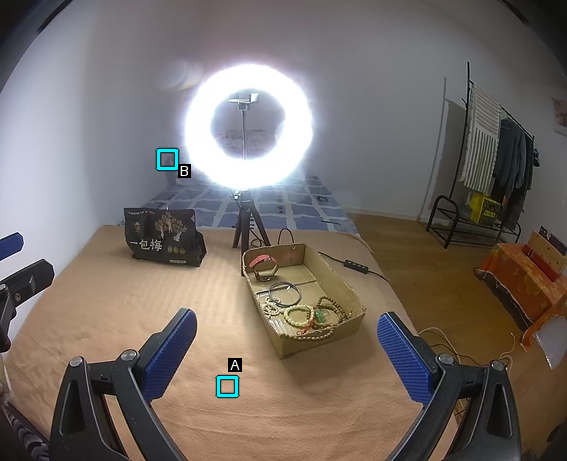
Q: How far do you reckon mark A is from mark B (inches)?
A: Roughly 50.9 inches.
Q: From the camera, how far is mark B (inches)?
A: Roughly 44.0 inches from the viewpoint.
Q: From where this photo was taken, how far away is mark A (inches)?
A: Roughly 10.9 inches from the viewpoint.
